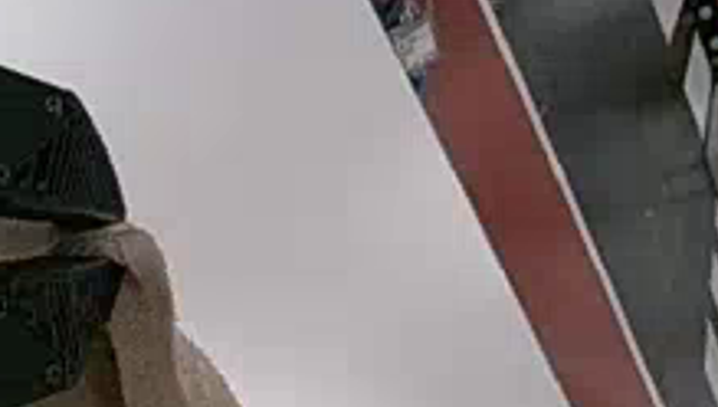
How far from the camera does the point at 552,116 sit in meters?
3.255

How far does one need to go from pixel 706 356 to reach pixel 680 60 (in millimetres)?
3163

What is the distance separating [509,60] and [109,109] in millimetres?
2833

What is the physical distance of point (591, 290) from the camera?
10.132 feet

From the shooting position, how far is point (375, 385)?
16.63 inches

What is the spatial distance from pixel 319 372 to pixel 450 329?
14.6 cm

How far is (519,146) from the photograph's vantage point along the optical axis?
284.9 centimetres

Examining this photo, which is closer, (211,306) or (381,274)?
(211,306)

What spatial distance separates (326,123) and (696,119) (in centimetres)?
667.8

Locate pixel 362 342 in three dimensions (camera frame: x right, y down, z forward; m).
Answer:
(0.002, 0.084, 0.424)

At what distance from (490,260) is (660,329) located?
3619mm

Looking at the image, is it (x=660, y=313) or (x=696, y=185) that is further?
(x=696, y=185)

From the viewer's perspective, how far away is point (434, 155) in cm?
55.2

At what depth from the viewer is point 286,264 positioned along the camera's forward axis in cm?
39.0

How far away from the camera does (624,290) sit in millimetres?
3457

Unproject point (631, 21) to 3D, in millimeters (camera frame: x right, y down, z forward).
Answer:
(1975, -1315, 5198)

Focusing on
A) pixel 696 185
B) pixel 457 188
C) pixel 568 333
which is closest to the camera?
pixel 457 188

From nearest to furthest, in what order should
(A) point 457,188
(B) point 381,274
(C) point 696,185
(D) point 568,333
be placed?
(B) point 381,274
(A) point 457,188
(D) point 568,333
(C) point 696,185

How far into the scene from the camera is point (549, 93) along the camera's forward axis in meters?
3.309

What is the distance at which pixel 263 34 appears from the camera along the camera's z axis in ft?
1.393

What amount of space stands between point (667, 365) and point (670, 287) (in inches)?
26.11

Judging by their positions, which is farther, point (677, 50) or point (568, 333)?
point (677, 50)

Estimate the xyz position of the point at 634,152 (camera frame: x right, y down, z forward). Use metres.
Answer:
(1.669, -0.304, 4.306)
